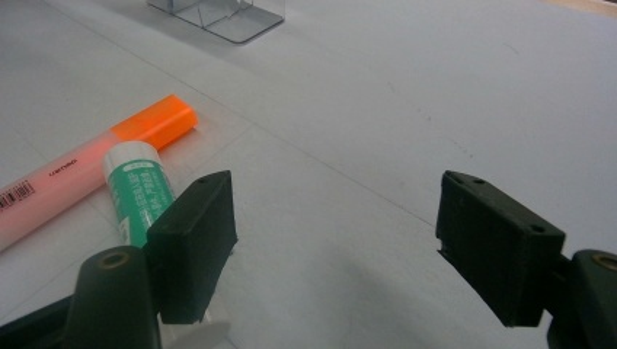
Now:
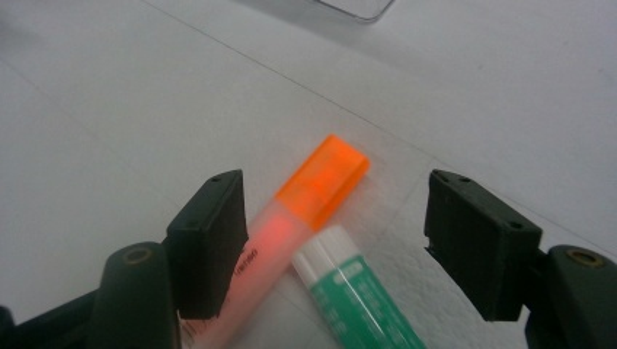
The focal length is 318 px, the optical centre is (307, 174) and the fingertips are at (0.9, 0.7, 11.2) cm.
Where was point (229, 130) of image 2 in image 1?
[99, 95]
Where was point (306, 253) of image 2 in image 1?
[110, 154]
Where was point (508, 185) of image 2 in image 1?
[306, 143]
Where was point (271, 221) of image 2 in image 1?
[99, 143]
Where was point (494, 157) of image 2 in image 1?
[300, 126]
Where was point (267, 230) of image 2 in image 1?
[91, 147]
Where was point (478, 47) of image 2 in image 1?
[311, 64]
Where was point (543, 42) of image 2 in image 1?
[356, 66]
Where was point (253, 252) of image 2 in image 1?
[73, 161]
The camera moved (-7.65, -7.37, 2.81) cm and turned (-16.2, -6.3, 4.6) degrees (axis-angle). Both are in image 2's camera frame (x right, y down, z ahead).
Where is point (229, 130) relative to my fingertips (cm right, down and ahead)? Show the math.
Match in image 1: (99, 95)
Lens distortion: small
Without the rotation = (99, 95) rotated by (16.2, 6.3, -4.6) degrees = (118, 16)
Shift in y = 16 - 130 = -114 px
Pixels from centre = 16 - 174 = -158 px
Depth = (focal length * move down - pixels from centre * move ahead) / shift = (318 * (-7.37) - (-158) * 2.81) / (-114) = (-2343.66 - (-443.98)) / (-114) = -1899.68 / (-114) = 16.7 cm
Right of the camera = (x - centre x) * depth / focal length = (229 - 307) * 16.7 / 318 = -4.1 cm
Down from the camera = (y - centre y) * depth / focal length = (130 - 174) * 16.7 / 318 = -2.3 cm
From the fingertips = (right, down, depth) - fingertips = (-4.1, -2.3, 16.7) - (0.9, 0.7, 11.2) = (-5.0, -3.0, 5.5) cm
Would closing now pinch that exact spot? no
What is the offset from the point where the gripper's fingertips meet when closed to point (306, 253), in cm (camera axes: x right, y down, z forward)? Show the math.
Match in image 1: (110, 154)
Lens distortion: small
Without the rotation = (110, 154) rotated by (16.2, 6.3, -4.6) degrees = (143, 79)
Shift in y = 79 - 253 = -174 px
Pixels from centre = 79 - 174 = -95 px
Depth = (focal length * move down - pixels from centre * move ahead) / shift = (318 * (-7.37) - (-95) * 2.81) / (-174) = (-2343.66 - (-266.95)) / (-174) = -2076.71 / (-174) = 11.9 cm
Right of the camera = (x - centre x) * depth / focal length = (306 - 307) * 11.9 / 318 = 0.0 cm
Down from the camera = (y - centre y) * depth / focal length = (253 - 174) * 11.9 / 318 = 3.0 cm
From the fingertips = (right, down, depth) - fingertips = (0.0, 3.0, 11.9) - (0.9, 0.7, 11.2) = (-0.9, 2.3, 0.7) cm
Would closing now pinch that exact spot? no
